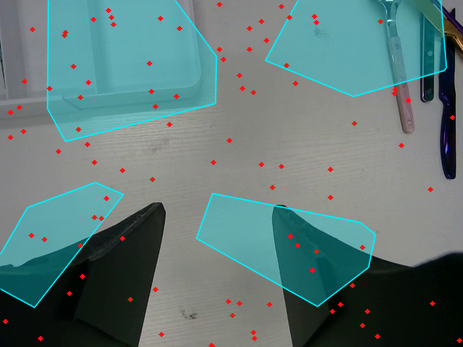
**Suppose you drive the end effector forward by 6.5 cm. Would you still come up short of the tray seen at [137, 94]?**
yes

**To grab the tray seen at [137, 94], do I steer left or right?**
left

